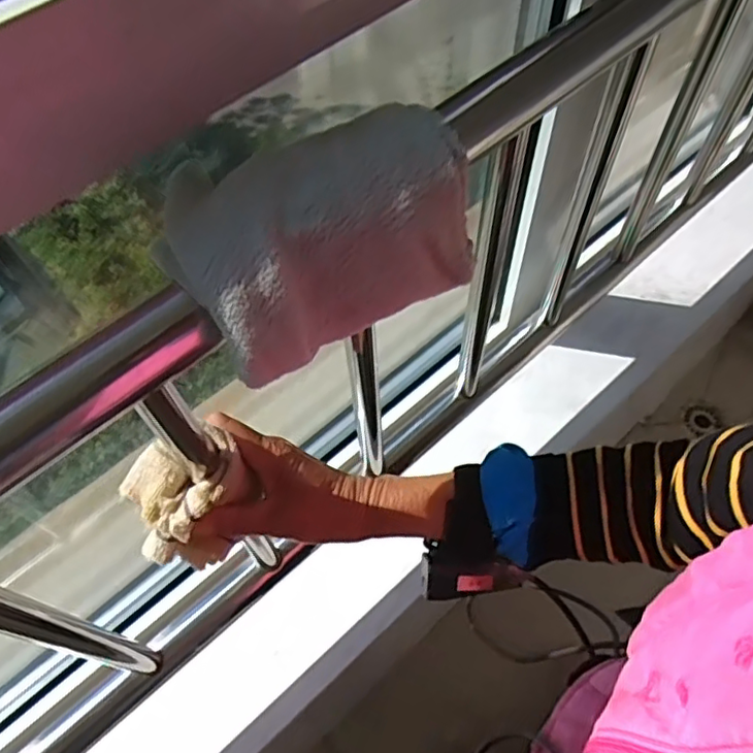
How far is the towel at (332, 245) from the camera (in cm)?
29.9
